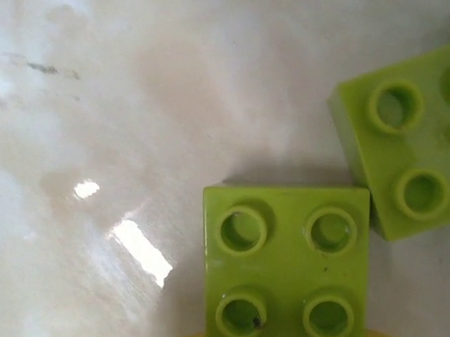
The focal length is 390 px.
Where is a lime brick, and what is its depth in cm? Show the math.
Pixel: (287, 255)
Endpoints: (207, 312), (363, 312)
Size in the image = 363 - 207 = 156 px
True size ≈ 3.0 cm
Distance = focal length * true size / size in the image = 390 * 3.0 / 156 = 7.5 cm
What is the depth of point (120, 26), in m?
0.088
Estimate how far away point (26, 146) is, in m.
0.091
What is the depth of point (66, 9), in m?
0.088
